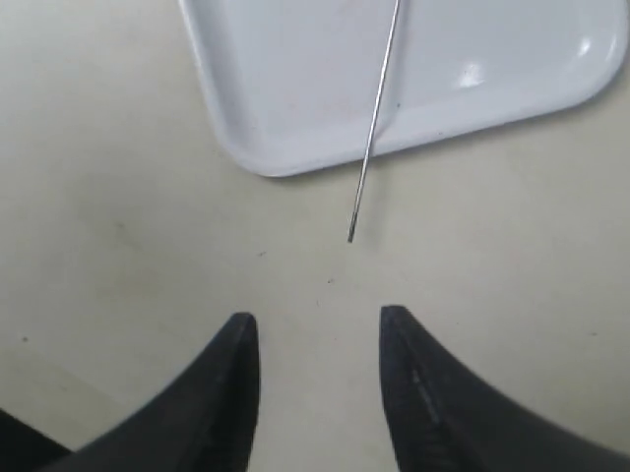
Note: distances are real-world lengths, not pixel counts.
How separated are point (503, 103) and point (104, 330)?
23.9cm

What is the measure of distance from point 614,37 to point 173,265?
23.9cm

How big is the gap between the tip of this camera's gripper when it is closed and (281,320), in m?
0.145

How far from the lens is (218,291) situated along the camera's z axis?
26.2cm

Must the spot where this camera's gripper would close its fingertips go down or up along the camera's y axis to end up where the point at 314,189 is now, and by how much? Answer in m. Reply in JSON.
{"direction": "up", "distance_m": 0.048}

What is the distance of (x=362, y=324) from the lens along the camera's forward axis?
258 mm

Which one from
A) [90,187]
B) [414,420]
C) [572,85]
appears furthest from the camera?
[90,187]

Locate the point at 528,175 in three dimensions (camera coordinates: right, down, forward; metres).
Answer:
(0.104, -0.020, 0.237)

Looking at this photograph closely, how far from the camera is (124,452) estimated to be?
0.065 m

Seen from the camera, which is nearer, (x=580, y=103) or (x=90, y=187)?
(x=580, y=103)

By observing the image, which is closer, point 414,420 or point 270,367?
point 414,420

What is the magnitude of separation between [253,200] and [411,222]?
8.2 cm

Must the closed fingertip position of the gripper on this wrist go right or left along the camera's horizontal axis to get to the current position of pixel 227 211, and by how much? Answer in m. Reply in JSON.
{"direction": "left", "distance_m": 0.046}

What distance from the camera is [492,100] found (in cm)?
22.8

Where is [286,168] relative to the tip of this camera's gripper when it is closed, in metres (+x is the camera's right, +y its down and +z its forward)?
(-0.015, -0.057, 0.117)

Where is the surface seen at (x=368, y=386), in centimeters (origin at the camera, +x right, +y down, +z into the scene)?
(3.0, 9.2, 26.4)

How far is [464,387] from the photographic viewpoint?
7.9 centimetres

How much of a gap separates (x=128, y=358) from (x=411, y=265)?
6.52 inches

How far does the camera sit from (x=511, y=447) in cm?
6.1

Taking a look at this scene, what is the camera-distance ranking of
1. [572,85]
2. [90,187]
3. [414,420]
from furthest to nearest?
[90,187] > [572,85] > [414,420]

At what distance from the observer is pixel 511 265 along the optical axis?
0.806ft

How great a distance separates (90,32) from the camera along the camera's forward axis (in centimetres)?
24.2

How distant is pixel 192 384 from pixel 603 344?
0.779 feet

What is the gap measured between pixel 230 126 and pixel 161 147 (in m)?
0.040

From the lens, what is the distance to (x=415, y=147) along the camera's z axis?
0.784ft

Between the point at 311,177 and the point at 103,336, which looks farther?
the point at 103,336

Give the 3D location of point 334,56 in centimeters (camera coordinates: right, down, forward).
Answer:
(1.0, -7.7, 23.3)
